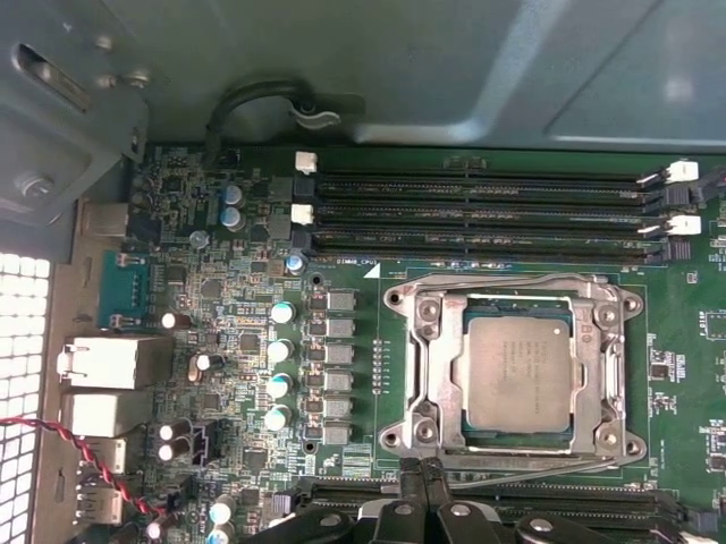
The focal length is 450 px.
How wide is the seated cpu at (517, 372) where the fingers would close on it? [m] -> 0.044 m
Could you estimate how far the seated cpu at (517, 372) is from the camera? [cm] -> 16.9 cm
